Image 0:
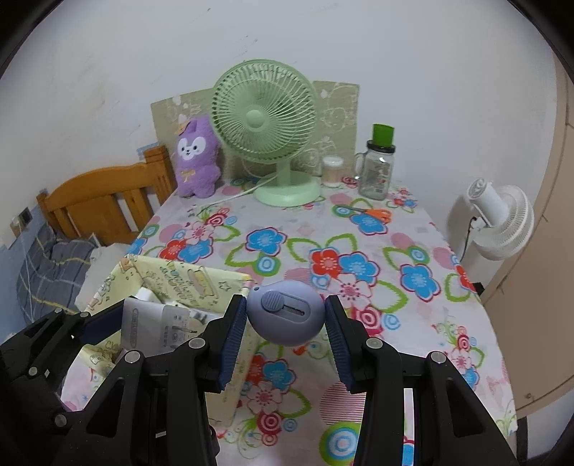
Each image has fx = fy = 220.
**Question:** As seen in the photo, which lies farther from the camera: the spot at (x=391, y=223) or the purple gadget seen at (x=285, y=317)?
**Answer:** The spot at (x=391, y=223).

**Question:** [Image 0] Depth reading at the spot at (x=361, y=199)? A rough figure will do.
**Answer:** Approximately 52 cm.

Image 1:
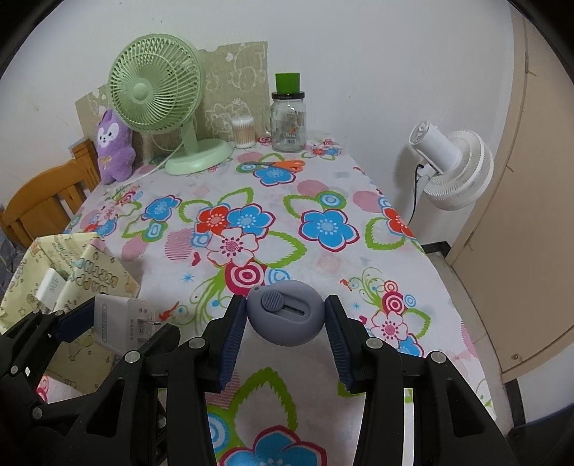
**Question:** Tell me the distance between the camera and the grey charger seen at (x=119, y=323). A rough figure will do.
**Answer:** Approximately 10 cm.

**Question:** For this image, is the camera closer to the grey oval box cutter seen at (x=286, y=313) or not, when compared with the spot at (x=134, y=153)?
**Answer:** Yes.

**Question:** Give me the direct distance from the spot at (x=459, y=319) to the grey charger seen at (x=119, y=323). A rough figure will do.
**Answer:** Approximately 32 cm.

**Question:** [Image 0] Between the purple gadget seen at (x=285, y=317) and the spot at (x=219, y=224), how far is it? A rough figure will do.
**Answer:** Approximately 39 cm.

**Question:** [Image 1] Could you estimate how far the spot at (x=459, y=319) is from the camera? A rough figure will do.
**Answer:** Approximately 19 cm.

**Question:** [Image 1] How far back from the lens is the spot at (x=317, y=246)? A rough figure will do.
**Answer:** Approximately 27 cm.

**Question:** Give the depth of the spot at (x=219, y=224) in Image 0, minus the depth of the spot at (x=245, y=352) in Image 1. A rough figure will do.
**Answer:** 28 cm.

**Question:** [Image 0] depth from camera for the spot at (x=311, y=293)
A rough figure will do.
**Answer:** Approximately 12 cm.

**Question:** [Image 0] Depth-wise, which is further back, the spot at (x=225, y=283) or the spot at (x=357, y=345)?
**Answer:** The spot at (x=225, y=283).

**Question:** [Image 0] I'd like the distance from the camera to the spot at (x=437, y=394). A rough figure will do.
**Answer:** Approximately 4 cm.

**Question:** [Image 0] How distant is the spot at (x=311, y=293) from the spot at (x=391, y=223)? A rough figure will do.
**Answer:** Approximately 39 cm.

